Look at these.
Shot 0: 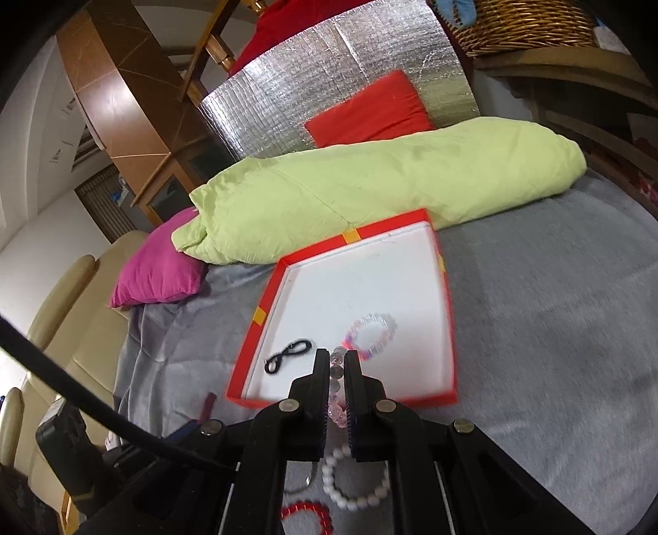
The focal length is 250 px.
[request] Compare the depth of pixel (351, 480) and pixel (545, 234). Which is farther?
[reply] pixel (545, 234)
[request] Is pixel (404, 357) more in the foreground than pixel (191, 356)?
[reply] yep
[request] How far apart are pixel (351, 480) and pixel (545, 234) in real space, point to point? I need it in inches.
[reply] approx. 14.0 inches
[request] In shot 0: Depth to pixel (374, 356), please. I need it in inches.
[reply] approx. 9.7 inches
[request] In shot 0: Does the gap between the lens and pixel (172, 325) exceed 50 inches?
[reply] nope
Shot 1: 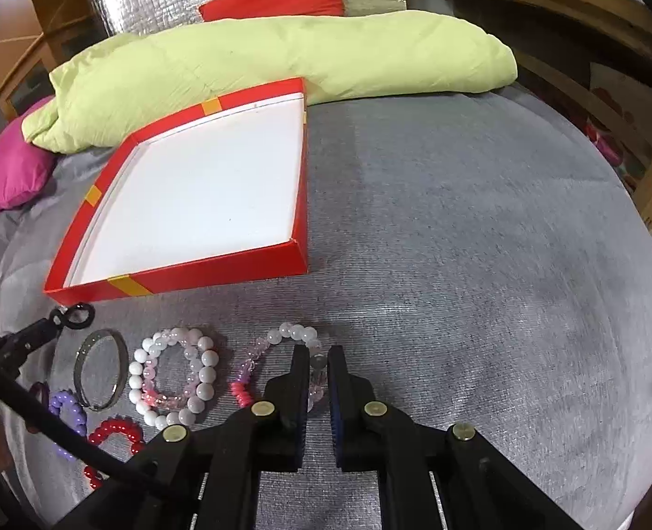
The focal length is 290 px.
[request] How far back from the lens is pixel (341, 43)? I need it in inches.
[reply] approx. 10.5 inches
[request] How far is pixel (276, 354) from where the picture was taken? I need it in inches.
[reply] approx. 5.7 inches
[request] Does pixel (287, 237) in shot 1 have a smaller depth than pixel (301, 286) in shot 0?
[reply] yep
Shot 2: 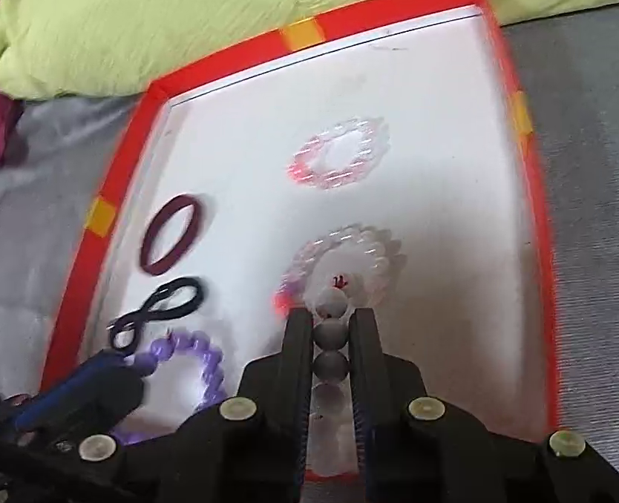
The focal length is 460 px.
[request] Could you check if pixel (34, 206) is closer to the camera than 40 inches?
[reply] yep
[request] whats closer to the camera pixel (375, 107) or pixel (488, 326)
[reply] pixel (488, 326)
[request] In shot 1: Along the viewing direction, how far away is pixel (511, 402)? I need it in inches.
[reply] approx. 4.4 inches
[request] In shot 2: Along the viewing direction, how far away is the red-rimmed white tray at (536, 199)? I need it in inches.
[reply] approx. 6.1 inches
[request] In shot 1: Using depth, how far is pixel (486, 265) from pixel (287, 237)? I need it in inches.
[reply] approx. 5.1 inches
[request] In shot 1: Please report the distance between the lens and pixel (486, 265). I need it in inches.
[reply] approx. 6.4 inches
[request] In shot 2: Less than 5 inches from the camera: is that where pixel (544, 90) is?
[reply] nope
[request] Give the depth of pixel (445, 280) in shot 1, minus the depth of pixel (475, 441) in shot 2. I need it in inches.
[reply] 3.4 inches
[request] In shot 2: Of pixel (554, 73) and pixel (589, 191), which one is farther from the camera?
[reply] pixel (554, 73)
